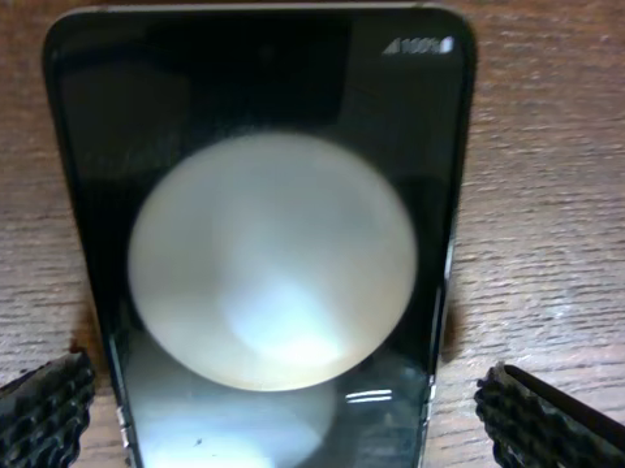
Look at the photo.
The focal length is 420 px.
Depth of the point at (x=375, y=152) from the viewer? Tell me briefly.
It's 7.9 centimeters away.
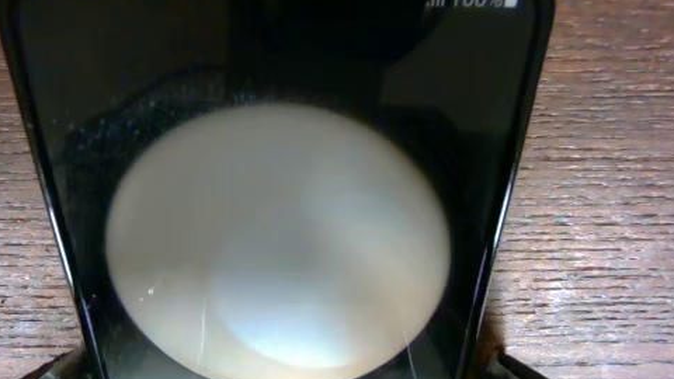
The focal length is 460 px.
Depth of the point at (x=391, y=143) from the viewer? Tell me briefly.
It's 7.0 centimeters away.
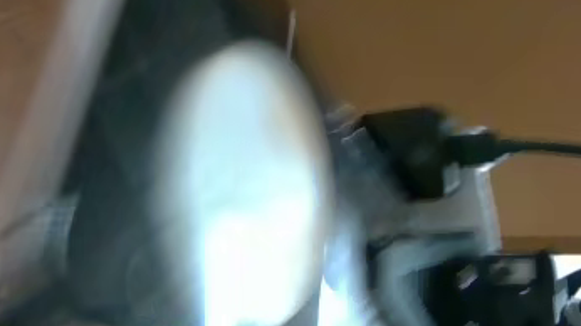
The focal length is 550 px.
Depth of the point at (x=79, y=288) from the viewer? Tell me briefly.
It's 6.5 centimeters away.
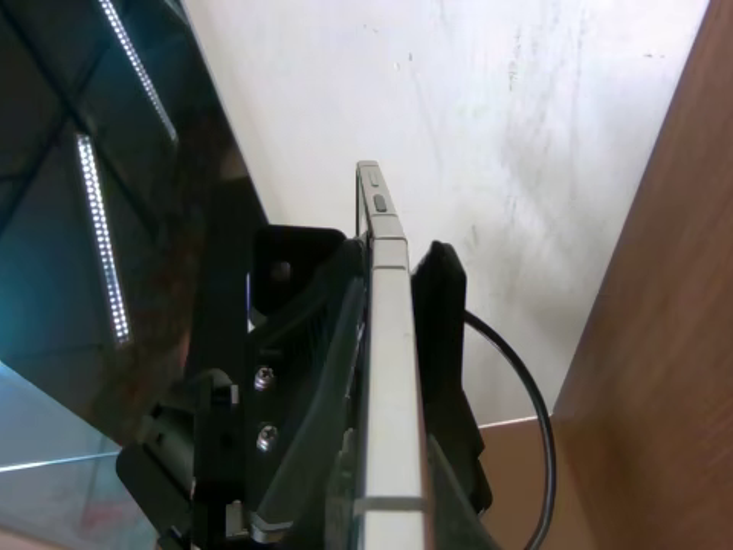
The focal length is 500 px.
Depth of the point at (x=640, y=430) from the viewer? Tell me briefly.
It's 56.2 centimeters away.
